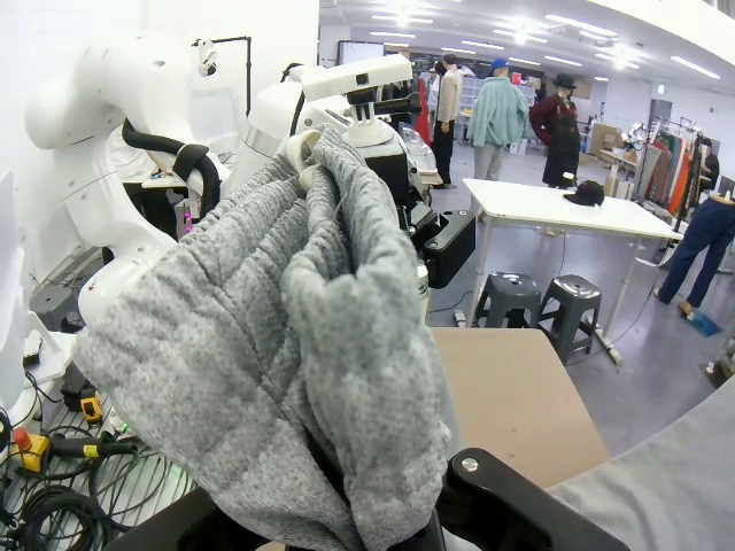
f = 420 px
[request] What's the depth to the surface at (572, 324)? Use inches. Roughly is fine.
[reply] Close to 83 in.
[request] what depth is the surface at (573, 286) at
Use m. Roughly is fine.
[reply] The camera is 2.15 m from the surface at (573, 286).
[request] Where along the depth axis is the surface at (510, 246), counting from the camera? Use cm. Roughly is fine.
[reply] Around 366 cm.
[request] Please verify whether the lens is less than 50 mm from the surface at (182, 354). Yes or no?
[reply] No
